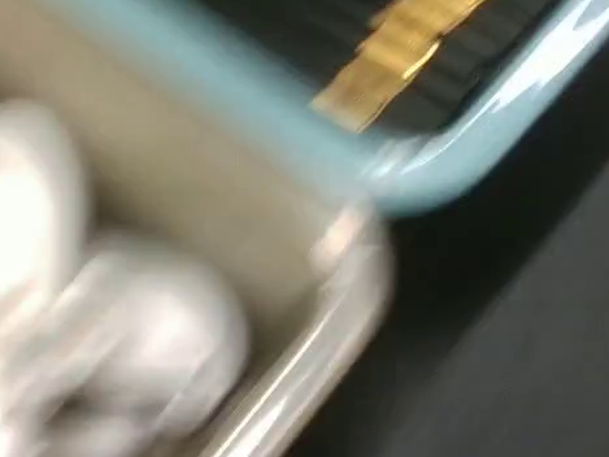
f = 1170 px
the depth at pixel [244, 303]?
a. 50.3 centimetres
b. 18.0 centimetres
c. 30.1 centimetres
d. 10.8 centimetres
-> c
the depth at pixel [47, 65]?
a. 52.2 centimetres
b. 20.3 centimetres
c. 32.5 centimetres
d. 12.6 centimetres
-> c
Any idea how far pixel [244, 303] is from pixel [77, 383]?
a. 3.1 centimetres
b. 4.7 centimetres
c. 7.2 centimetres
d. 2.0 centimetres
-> b
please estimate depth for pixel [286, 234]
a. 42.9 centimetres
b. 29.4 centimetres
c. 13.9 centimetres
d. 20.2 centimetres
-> b
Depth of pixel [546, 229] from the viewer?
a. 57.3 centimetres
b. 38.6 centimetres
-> b
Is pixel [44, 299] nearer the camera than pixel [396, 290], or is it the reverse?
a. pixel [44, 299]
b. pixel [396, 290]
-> a
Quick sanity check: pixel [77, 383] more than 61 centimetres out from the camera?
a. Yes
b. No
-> b
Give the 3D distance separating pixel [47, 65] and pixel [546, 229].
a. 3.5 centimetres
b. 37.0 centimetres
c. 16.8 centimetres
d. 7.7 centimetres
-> c
